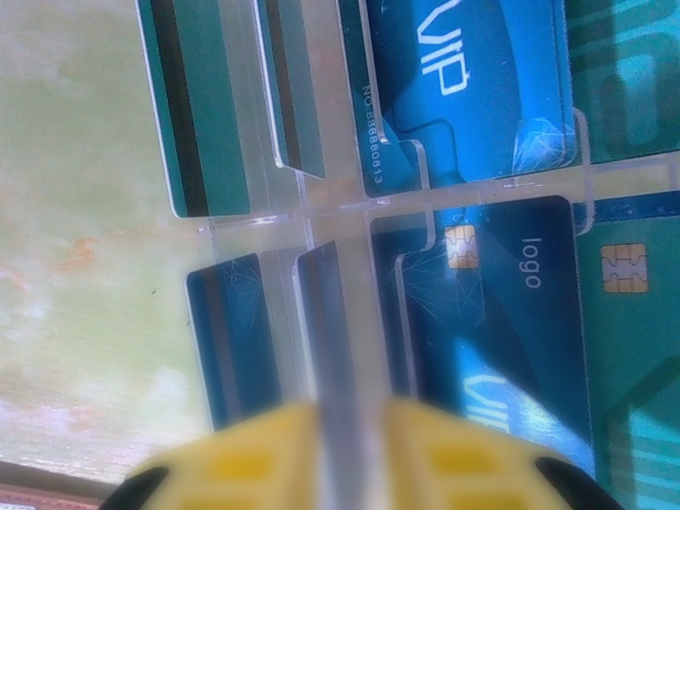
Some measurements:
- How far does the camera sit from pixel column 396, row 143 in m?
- About 0.111 m
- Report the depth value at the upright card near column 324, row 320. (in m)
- About 0.110 m
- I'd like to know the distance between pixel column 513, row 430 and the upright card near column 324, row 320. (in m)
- About 0.055 m
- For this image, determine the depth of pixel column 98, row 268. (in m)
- About 0.145 m
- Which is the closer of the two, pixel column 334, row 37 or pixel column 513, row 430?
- Pixel column 513, row 430
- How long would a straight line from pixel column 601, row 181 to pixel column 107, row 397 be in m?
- About 0.168 m
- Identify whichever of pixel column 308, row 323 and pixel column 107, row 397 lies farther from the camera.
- Pixel column 107, row 397
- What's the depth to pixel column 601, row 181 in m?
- About 0.091 m
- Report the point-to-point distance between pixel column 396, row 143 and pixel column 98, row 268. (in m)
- About 0.112 m
